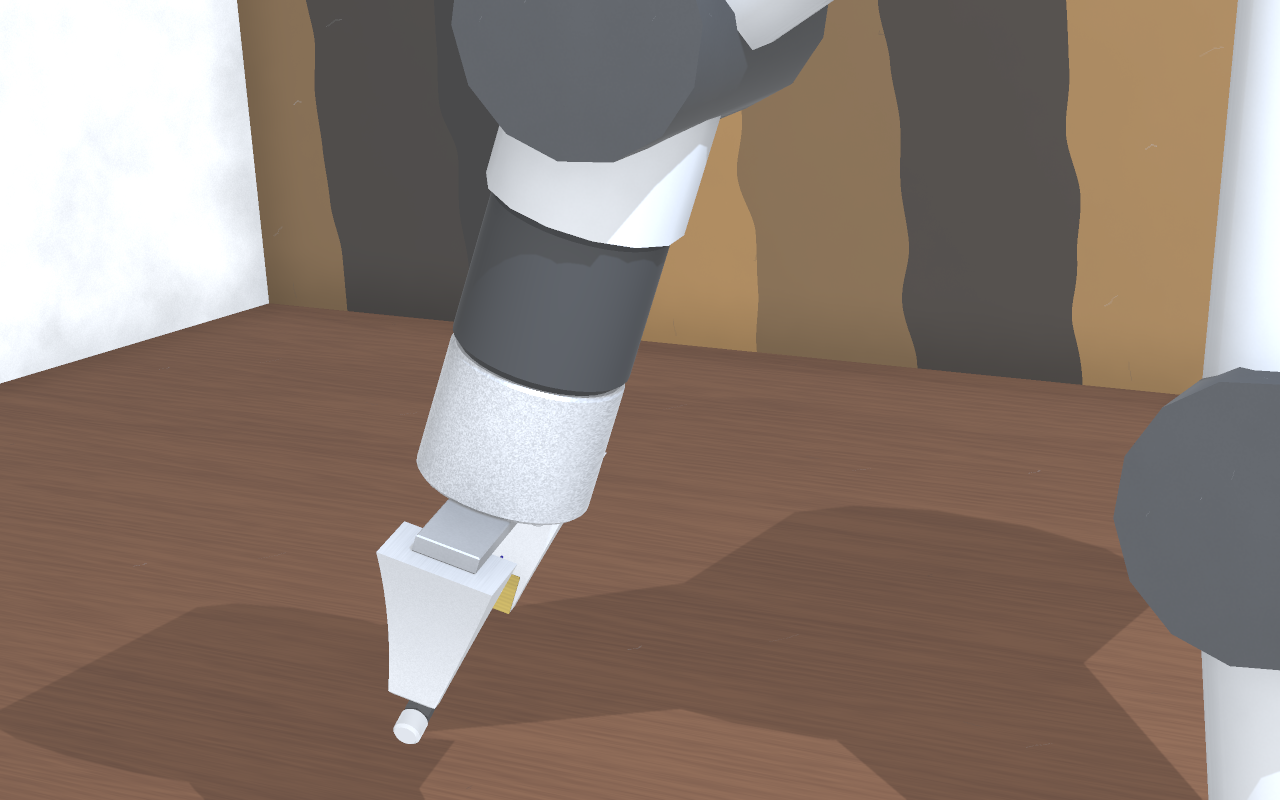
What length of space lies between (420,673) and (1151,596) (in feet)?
0.84

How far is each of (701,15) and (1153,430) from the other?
18.4 cm

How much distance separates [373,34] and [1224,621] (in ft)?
3.94

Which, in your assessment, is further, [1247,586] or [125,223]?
[125,223]

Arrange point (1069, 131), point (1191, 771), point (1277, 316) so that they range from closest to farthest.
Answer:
point (1277, 316) < point (1191, 771) < point (1069, 131)

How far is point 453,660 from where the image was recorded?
1.20 m

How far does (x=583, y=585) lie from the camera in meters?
1.64

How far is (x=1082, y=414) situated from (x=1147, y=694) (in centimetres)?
44.8

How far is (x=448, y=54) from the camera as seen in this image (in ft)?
7.09

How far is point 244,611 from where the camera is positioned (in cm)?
164.6

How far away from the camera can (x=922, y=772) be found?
1.37 m

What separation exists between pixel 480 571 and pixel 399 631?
1.51 inches

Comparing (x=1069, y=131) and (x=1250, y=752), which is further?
(x=1069, y=131)

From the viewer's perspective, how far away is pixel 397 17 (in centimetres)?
217.9

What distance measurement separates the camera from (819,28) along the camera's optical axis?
119.1 cm

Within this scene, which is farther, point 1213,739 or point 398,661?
point 398,661

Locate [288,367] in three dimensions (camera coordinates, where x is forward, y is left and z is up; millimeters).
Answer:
(2123, 201, 19)

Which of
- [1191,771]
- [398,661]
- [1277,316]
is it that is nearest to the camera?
[1277,316]

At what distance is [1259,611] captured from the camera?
1.07 meters

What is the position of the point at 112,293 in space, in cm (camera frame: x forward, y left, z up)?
(220.4, 31.3, 6.3)

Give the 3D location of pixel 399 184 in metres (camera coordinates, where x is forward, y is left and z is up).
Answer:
(2.210, 0.143, 0.128)

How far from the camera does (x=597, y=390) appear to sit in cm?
119.5

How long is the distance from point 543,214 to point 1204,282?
76.9 centimetres
